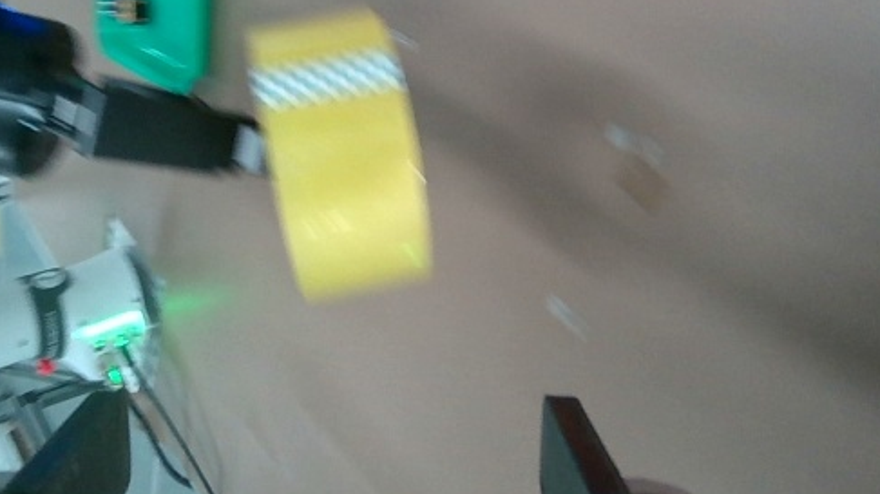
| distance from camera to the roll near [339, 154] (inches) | 10 |
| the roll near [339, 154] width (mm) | 56 |
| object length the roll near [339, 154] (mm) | 114 |
